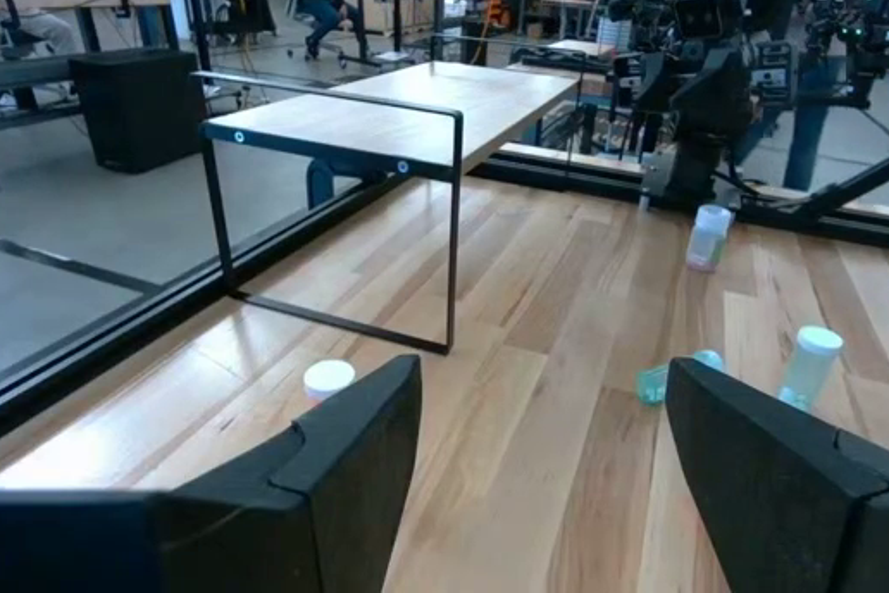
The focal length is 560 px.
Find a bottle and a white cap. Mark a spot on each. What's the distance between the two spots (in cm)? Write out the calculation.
Bottle: at (714, 216), depth ≈ 55.3 cm
White cap: at (820, 342), depth ≈ 35.4 cm
Difference in the image plane ≈ 10.6 cm
Depth difference = 55.3 − 35.4 = 19.9 cm
Total distance = √(difference in the image plane² + depth difference²) = √(10.6² + 19.9²) = 22.5 cm
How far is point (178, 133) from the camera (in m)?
3.037
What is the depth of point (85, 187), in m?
2.696
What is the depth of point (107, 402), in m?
0.345
